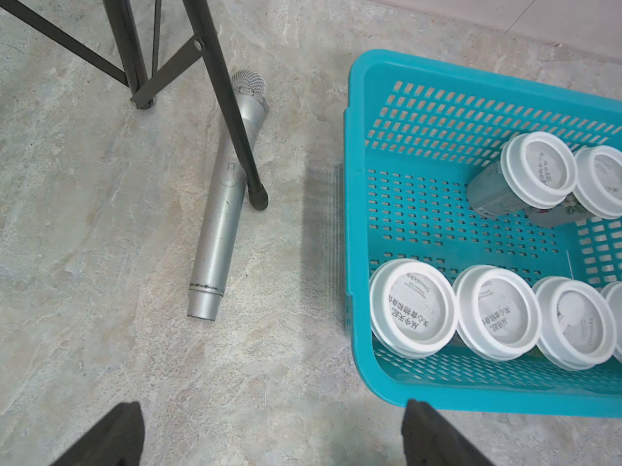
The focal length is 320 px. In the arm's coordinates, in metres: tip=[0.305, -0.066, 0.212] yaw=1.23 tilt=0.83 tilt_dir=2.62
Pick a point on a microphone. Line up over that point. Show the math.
Microphone: at (225, 205)
Spot straight below the gripper: (231, 370)
Gap right in the picture: about -0.013 m
Gap up in the picture: about 0.130 m
Picture right, in the arm's axes = (cos(yaw), sin(yaw)) = (cos(1.23), sin(1.23)) = (0.334, 0.942)
Picture up, in the arm's axes = (-sin(yaw), cos(yaw)) = (-0.942, 0.334)
Move = gap right * picture right + gap up * picture up = -0.013 * (0.334, 0.942) + 0.130 * (-0.942, 0.334) = (-0.127, 0.031) m
New position = tip + move = (0.305, -0.066) + (-0.127, 0.031) = (0.178, -0.035) m
Distance to move = sqrt((-0.127)^2 + 0.031^2) = 0.131 m
Lined up already (within 0.02 m)? 0.131 >= 0.02, so no
